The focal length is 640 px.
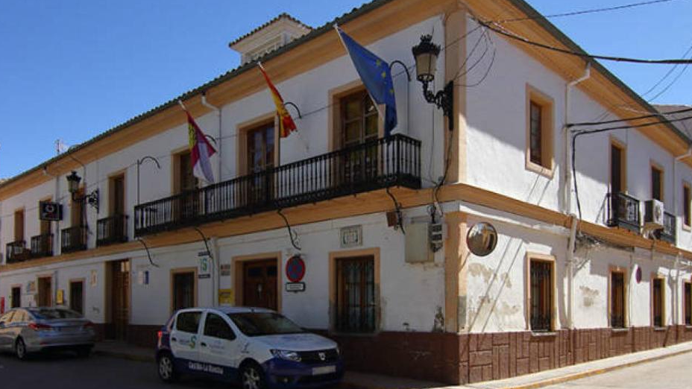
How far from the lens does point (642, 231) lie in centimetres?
1725

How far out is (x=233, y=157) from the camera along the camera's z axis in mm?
15552

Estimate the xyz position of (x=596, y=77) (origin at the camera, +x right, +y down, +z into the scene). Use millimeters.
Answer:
(5868, -2729, 14991)

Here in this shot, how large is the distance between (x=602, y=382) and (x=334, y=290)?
202 inches

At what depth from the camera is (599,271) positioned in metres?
15.0

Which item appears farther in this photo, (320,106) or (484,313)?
(320,106)

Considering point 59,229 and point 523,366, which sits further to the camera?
point 59,229

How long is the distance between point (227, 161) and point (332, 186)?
15.2ft

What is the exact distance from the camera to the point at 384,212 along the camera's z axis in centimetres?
1166

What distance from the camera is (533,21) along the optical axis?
1247 cm

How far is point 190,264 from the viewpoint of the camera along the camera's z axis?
1656 cm

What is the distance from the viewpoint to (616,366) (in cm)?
1334

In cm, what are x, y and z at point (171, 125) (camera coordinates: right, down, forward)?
(-494, -195, 1792)

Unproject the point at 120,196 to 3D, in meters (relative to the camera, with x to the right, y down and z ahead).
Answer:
(-7.23, 0.06, 20.31)

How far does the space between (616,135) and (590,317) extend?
5.05 m

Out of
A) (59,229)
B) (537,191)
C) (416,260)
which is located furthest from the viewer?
(59,229)

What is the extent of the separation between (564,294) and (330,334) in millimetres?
5019

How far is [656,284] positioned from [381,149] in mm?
11779

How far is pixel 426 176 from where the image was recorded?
36.8 feet

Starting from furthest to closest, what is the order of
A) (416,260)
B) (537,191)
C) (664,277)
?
(664,277) > (537,191) > (416,260)

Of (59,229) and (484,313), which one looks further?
(59,229)

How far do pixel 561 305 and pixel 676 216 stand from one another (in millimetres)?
9764

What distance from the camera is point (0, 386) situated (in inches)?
444
